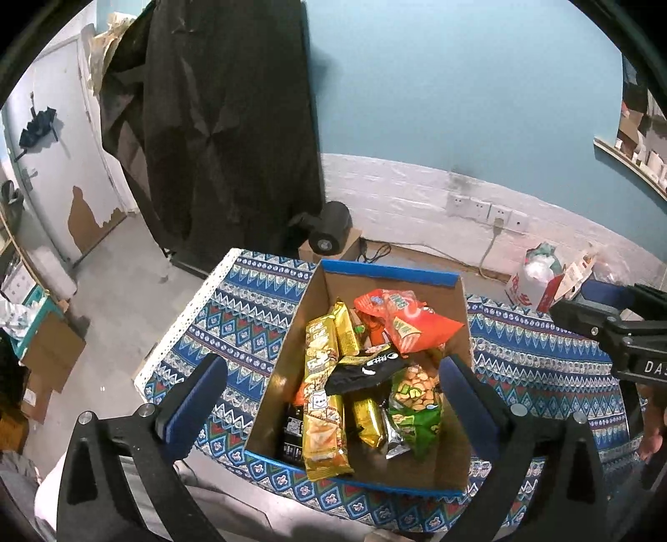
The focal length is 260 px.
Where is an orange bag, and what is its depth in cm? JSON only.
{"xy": [400, 321], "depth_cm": 25.0}
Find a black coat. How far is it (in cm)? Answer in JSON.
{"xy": [225, 125], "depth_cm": 48.7}
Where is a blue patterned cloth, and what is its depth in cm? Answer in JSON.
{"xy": [250, 317], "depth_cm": 47.9}
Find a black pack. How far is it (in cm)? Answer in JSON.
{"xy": [363, 371], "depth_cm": 23.6}
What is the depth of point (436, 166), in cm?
78.0
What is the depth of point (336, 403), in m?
0.236
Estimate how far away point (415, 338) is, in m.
0.234
